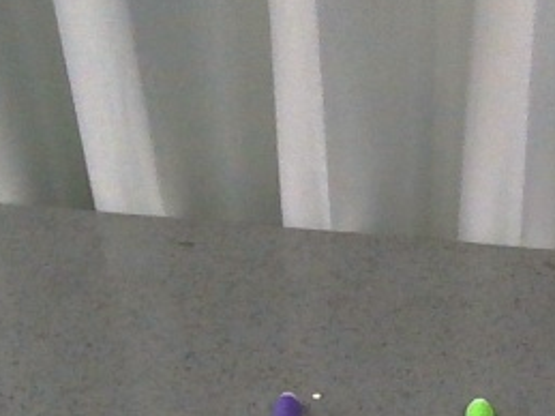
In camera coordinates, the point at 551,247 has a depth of 65.6cm.
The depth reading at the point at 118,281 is 63.6cm.
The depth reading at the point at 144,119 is 68.9cm.
